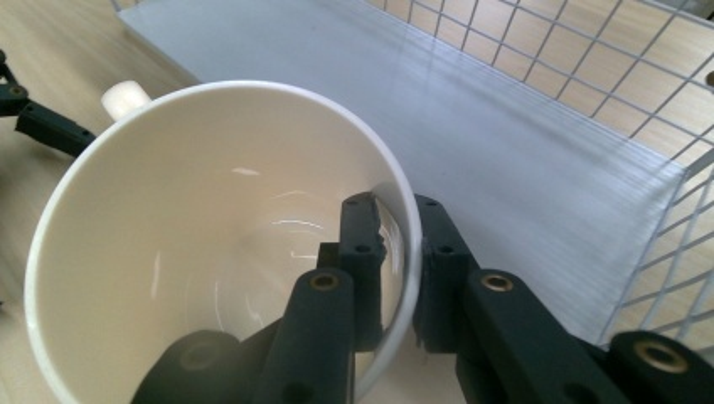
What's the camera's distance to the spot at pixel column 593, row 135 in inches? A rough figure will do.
9 in
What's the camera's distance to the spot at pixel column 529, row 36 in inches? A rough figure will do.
12 in
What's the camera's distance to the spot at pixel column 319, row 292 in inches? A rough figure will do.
3 in
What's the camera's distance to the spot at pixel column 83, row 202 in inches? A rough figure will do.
4 in
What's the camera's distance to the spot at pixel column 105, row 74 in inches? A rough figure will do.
11 in
